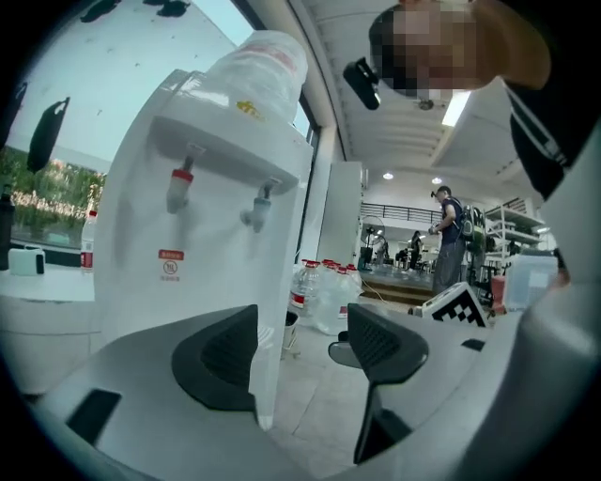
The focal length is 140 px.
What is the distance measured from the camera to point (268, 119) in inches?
7.43

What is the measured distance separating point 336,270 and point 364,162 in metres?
2.838

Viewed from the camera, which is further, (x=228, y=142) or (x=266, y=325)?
(x=266, y=325)

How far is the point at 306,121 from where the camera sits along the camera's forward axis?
1746mm

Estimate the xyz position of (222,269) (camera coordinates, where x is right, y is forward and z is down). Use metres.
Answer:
(-0.127, 0.202, 0.047)

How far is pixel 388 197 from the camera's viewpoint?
7.223 m

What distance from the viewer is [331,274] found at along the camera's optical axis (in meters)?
1.037

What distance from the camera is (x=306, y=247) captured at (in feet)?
5.783

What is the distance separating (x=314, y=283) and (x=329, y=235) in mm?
791

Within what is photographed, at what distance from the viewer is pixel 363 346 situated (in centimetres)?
6.6

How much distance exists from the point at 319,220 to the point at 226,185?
63.03 inches

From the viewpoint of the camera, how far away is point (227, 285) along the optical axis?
208mm

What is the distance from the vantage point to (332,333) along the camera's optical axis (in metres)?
0.897

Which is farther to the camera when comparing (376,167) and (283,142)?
(376,167)

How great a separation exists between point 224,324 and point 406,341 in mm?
83

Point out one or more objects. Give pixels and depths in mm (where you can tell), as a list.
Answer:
- upturned bottle (259, 70)
- red tap (178, 183): 116 mm
- grey tap (259, 208): 189 mm

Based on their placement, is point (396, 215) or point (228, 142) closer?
point (228, 142)

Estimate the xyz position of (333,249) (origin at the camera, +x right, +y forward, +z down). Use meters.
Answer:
(0.364, 1.654, 0.125)
